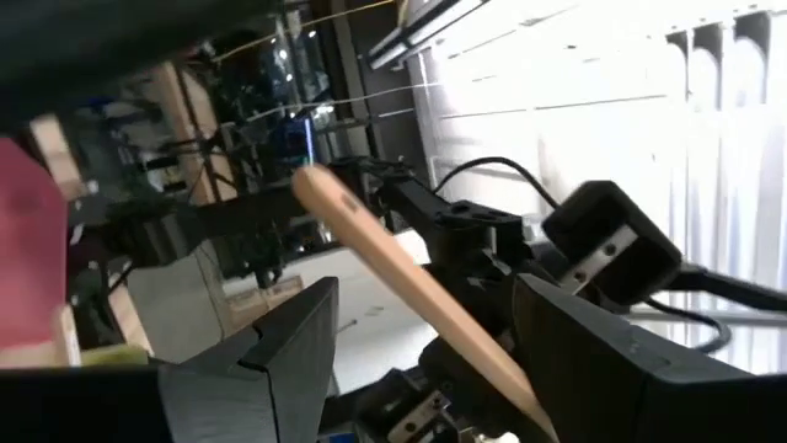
the pale wooden handle at column 328, row 201 left-right offset from the gripper axis: left 1.2 inches
approach-axis distance from fingertips to the pale wooden handle at column 328, row 201: 1.0 inches
